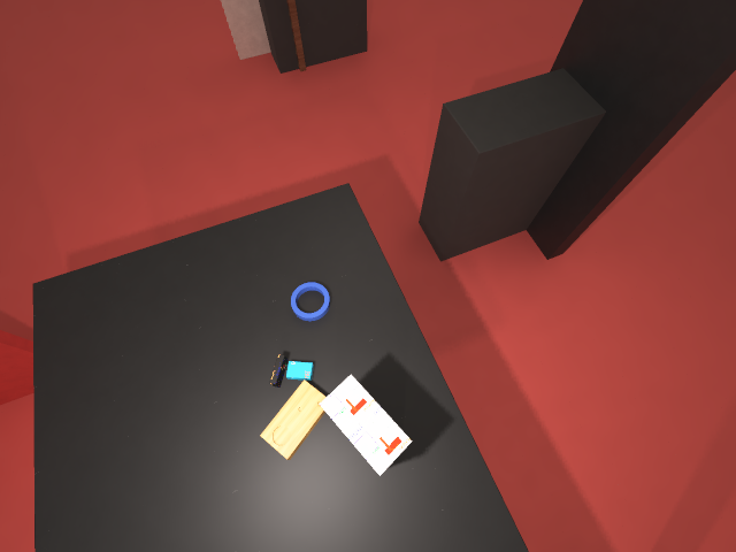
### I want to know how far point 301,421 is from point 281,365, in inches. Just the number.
5

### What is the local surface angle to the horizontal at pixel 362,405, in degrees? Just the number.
0

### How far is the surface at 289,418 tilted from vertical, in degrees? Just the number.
90

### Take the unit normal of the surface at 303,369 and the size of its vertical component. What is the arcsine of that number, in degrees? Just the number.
90

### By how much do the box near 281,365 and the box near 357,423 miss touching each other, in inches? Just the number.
6

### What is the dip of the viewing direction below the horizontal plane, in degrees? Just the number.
64

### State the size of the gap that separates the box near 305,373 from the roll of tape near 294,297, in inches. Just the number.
4

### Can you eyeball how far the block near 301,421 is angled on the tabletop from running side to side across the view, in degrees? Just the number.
54

